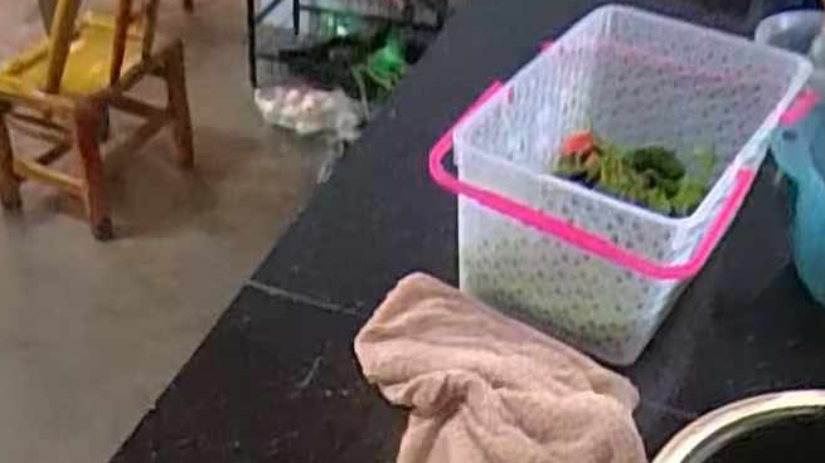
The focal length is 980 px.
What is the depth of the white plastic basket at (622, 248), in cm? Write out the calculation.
Edge pixels: (671, 17), (512, 315)
True size ≈ 25.1 cm
Apparent size = sqrt((671 - 512)^2 + (315 - 17)^2) = 338 px
Depth = focal length * true size / apparent size = 980 * 25.1 / 338 = 72.8 cm
